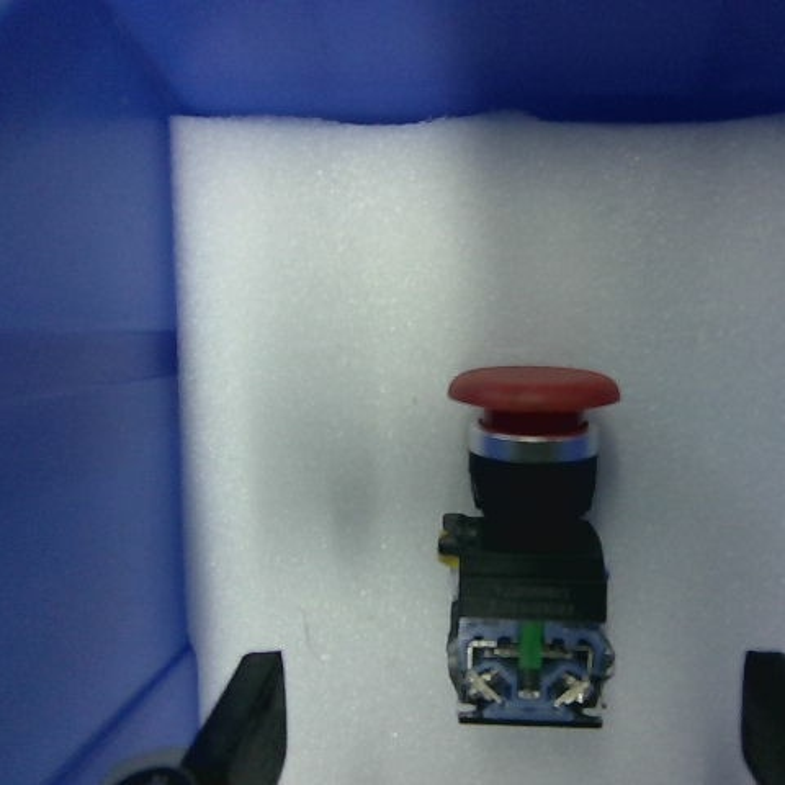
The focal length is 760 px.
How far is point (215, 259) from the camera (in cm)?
19.2
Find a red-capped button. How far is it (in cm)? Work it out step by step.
Location: (525, 399)
Edges: (455, 400), (619, 400)
Size in the image = 619 - 455 = 164 px
Real size ≈ 3.5 cm
Distance from the camera = focal length × real size / size in the image = 760 × 3.5 / 164 = 16.2 cm
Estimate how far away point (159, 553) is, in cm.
18.6
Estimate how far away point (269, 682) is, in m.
0.133
